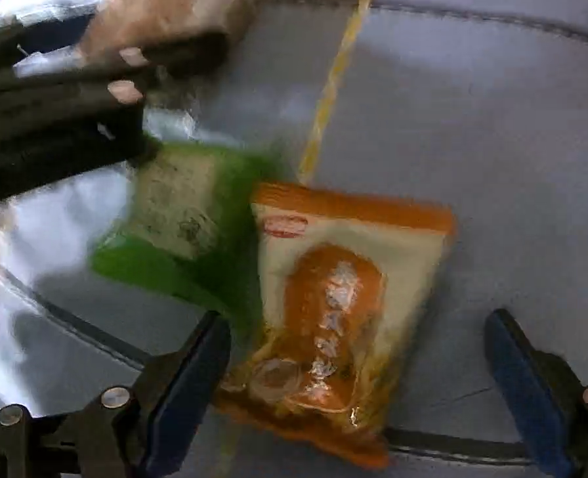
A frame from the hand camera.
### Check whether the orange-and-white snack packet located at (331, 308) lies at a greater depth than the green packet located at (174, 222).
no

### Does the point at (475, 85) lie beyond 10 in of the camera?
no

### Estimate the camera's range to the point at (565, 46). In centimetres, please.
11.3 cm

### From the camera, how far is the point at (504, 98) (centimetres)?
11.5 cm

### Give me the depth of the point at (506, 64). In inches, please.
4.6 in

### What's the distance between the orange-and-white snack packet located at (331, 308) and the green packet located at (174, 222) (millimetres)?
60 mm

